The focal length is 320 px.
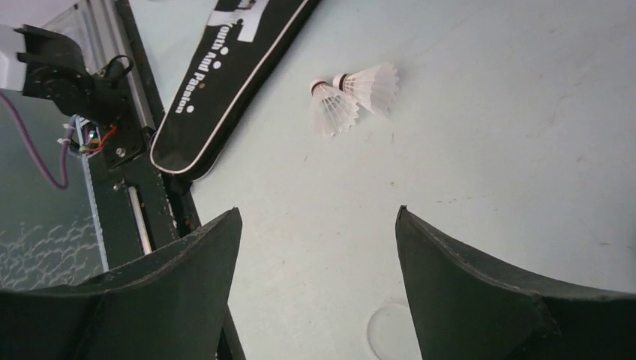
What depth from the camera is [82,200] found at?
1.651ft

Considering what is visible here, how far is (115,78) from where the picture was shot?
0.537m

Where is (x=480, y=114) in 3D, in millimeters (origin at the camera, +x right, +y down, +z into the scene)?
(188, -78, 380)

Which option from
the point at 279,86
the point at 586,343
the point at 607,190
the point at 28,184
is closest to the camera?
the point at 586,343

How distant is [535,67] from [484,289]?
408mm

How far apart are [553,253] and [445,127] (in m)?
0.174

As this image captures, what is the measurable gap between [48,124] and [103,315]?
2.292 feet

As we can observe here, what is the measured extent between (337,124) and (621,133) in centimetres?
30.8

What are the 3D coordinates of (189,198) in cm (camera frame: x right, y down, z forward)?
(-18.8, 2.6, 46.2)

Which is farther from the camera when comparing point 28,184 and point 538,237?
point 28,184

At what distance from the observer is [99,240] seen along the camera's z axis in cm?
47.3

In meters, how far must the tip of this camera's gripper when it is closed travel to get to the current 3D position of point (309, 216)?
0.253

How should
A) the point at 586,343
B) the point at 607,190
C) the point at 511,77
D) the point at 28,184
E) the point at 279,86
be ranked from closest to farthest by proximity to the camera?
the point at 586,343
the point at 607,190
the point at 511,77
the point at 279,86
the point at 28,184

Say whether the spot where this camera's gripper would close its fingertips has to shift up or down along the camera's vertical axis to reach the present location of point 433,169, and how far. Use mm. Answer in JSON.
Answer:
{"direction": "up", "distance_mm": 30}

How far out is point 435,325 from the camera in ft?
0.328

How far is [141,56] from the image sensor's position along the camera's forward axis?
56.2 centimetres

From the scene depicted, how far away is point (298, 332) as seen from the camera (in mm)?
367

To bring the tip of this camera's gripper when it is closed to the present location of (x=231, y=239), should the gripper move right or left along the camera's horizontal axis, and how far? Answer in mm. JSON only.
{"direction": "left", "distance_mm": 35}

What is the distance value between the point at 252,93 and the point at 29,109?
47.2 centimetres

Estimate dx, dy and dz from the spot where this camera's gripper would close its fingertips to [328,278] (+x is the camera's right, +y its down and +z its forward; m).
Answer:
(0.010, 0.097, 0.225)

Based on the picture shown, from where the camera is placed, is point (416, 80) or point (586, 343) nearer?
point (586, 343)

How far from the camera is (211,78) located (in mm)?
467

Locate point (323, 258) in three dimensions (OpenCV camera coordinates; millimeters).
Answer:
(3, 92, 382)

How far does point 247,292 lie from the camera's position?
15.59 inches

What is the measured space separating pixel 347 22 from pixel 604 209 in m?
0.384

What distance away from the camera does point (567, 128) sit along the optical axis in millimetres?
350

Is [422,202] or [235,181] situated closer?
[422,202]
